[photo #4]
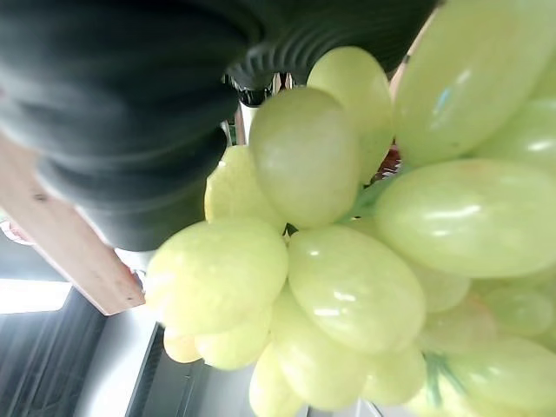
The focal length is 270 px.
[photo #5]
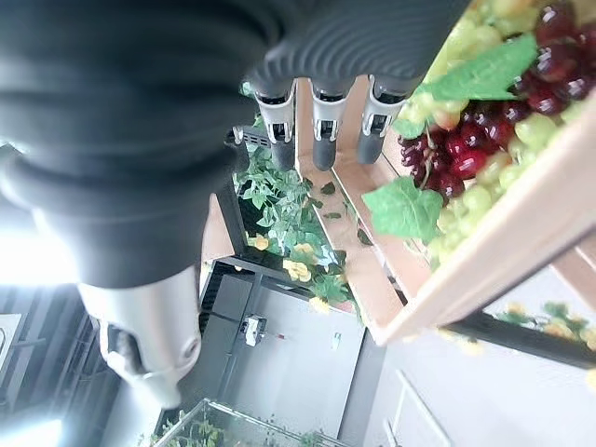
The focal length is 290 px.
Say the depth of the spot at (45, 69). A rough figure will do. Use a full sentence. The estimated depth of the spot at (45, 69) from the camera is 42 mm.
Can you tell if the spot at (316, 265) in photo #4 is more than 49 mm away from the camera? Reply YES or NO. YES.
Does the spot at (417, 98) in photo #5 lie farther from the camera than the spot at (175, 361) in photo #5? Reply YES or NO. YES.
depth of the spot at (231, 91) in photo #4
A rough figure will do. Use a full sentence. The spot at (231, 91) in photo #4 sits 61 mm from the camera.
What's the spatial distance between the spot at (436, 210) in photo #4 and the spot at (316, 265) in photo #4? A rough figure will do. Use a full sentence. The spot at (436, 210) in photo #4 and the spot at (316, 265) in photo #4 sit about 29 mm from each other.
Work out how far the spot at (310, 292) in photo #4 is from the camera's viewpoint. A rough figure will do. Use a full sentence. From the look of it, the spot at (310, 292) in photo #4 is 68 mm from the camera.
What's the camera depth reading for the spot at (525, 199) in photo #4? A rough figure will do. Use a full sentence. Looking through the camera, the spot at (525, 199) in photo #4 is about 56 mm away.
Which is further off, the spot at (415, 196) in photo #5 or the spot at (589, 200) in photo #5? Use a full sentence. For the spot at (415, 196) in photo #5 versus the spot at (589, 200) in photo #5, the deeper object is the spot at (415, 196) in photo #5.
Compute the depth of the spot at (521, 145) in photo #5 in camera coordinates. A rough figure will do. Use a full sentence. The camera is separated from the spot at (521, 145) in photo #5 by 146 mm.
